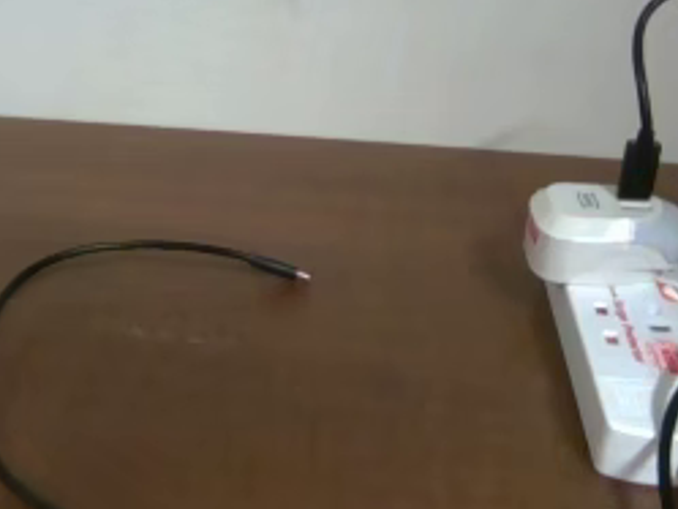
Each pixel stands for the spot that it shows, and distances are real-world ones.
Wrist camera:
Question: I'm wondering how far the point at <486, 232> is from the point at <249, 379>.
Answer: 19.6 cm.

Question: I'm wondering how far the point at <624, 74> is from the point at <36, 415>.
Answer: 43.5 cm.

Question: I'm wondering how far the point at <300, 412> is from the point at <586, 83>.
Answer: 34.0 cm.

Question: How far away from the viewer does the point at <586, 83> sit?
Answer: 60.9 cm.

Question: Would you say the point at <624, 74> is behind the point at <300, 412>, depth-wise, from the camera's view?
Answer: Yep.

Question: how much behind the point at <36, 415> is the point at <486, 232>
Answer: 16.2 cm.

Question: From where this photo was taken, how far away is the point at <249, 379>?
Answer: 40.3 cm.

Question: Report the depth value at the point at <221, 450>.
Answer: 36.4 cm.

